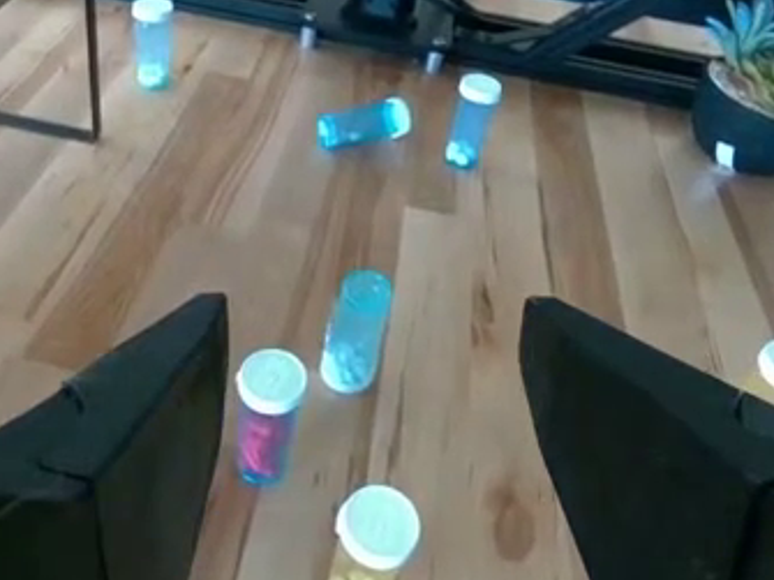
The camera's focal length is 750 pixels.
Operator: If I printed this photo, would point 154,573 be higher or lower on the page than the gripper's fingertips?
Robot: lower
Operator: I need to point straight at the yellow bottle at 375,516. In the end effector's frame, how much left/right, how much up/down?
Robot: 0.3 inches to the right / 5.1 inches down
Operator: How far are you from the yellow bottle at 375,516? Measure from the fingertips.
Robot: 6.5 inches
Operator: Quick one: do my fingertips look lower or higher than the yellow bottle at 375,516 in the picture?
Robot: higher
